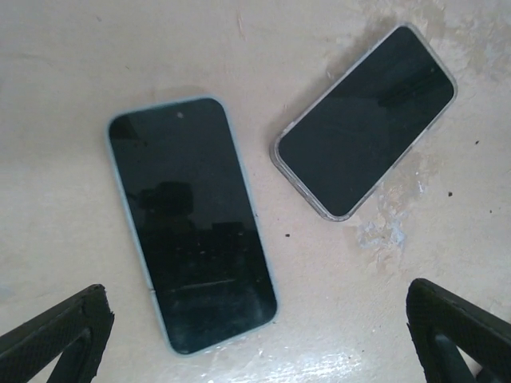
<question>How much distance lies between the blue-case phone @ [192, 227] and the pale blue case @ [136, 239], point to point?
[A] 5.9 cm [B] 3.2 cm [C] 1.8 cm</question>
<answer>B</answer>
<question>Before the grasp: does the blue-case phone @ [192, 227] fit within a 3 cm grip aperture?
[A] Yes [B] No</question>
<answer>B</answer>
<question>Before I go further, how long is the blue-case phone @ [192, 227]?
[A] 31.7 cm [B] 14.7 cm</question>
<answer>B</answer>
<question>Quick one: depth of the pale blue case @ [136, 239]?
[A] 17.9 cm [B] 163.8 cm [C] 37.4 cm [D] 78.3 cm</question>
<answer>A</answer>
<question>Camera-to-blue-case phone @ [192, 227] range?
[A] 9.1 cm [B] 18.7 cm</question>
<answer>B</answer>
